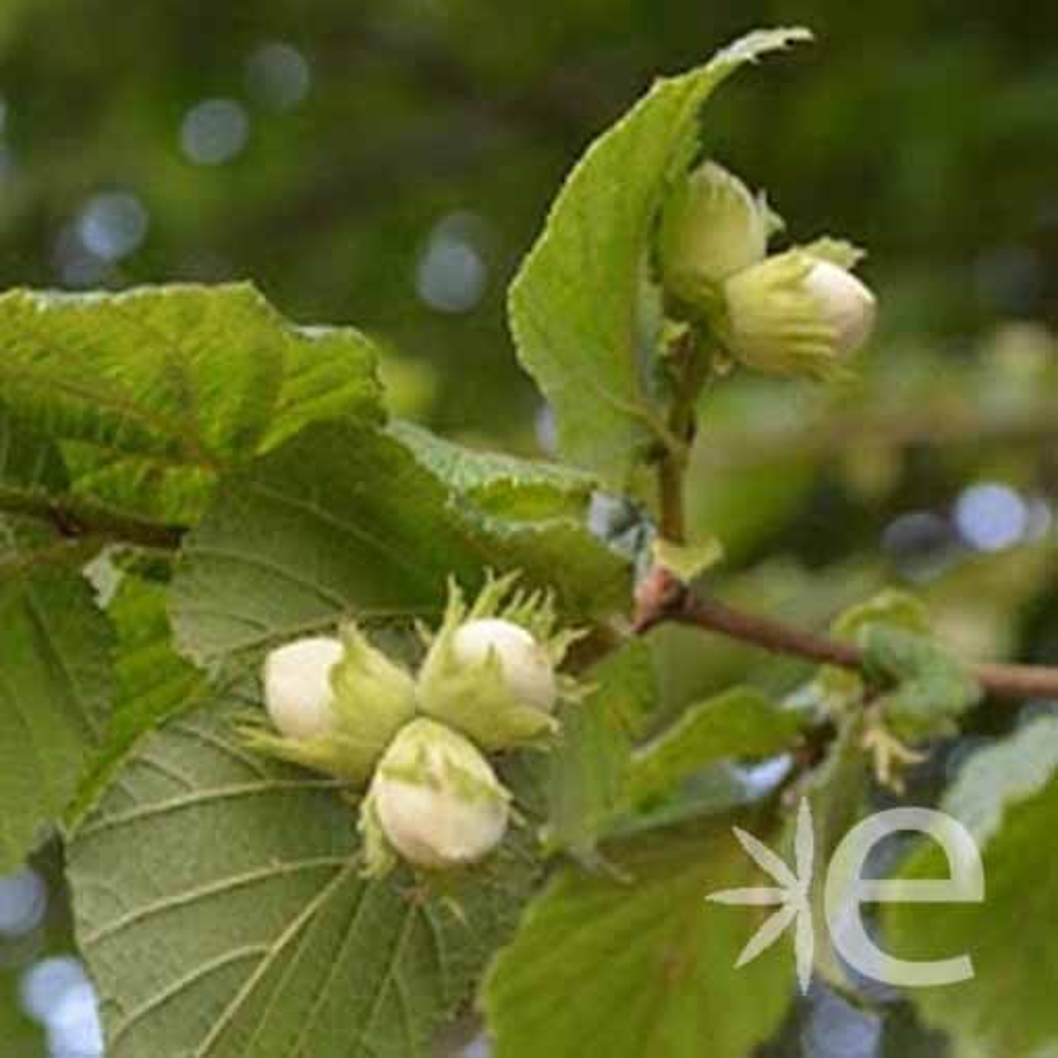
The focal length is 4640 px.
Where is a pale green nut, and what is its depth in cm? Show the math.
Location: (496, 669)
Edges: (484, 747), (509, 579)
Span in the image = sqrt((509 - 484)**2 + (747 - 579)**2) = 170 px
True span ~ 2.2 cm
Distance from the camera = focal length * true span / span in the image = 4640 * 2.2 / 170 = 60.0 cm
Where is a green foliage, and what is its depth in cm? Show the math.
Location: (610, 274)
Edges: (565, 453), (669, 79)
Span in the image = sqrt((669 - 565)**2 + (453 - 79)**2) = 388 px
True span ~ 5.5 cm
Distance from the camera = focal length * true span / span in the image = 4640 * 5.5 / 388 = 65.8 cm
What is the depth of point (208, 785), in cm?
63.7
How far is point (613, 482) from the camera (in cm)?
68.3
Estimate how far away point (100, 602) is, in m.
0.668
